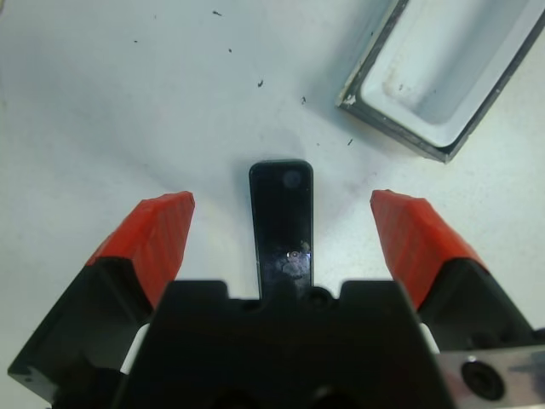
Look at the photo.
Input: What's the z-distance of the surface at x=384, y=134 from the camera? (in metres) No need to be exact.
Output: 0.11 metres
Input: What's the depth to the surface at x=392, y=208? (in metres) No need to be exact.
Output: 0.10 metres
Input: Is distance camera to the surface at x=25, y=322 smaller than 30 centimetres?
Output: yes
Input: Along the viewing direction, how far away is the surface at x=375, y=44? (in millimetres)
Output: 87 millimetres
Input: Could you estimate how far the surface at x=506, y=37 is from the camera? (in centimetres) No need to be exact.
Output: 8 centimetres
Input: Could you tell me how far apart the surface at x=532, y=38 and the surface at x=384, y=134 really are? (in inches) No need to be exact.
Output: 2 inches
